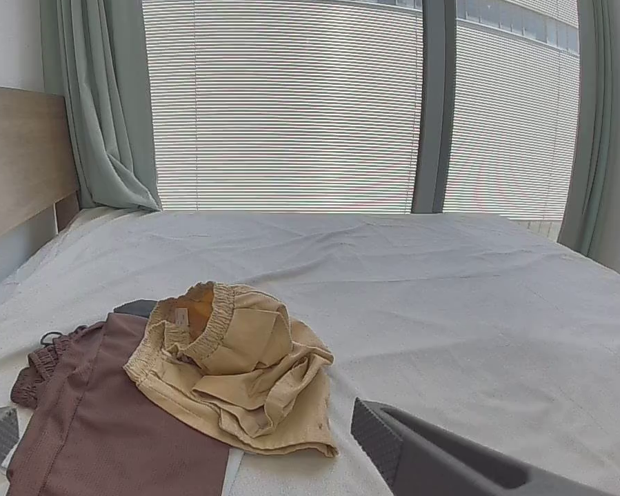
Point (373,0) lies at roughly 148 centimetres from the camera.
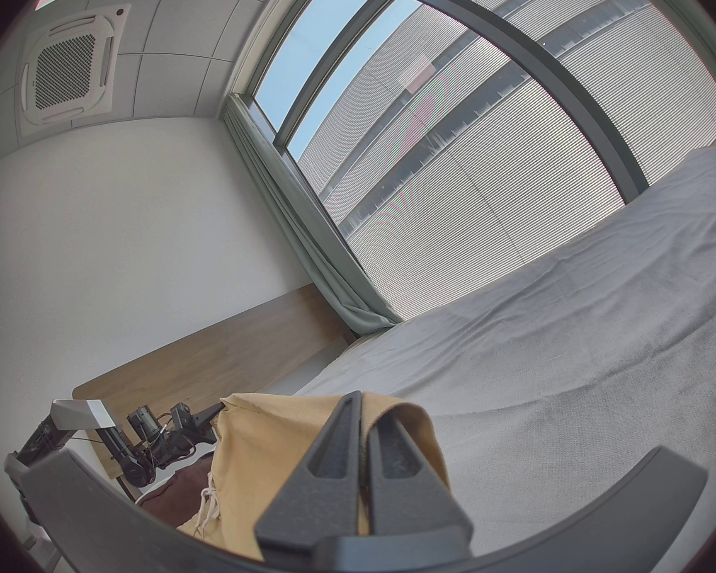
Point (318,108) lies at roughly 123 centimetres from the camera.
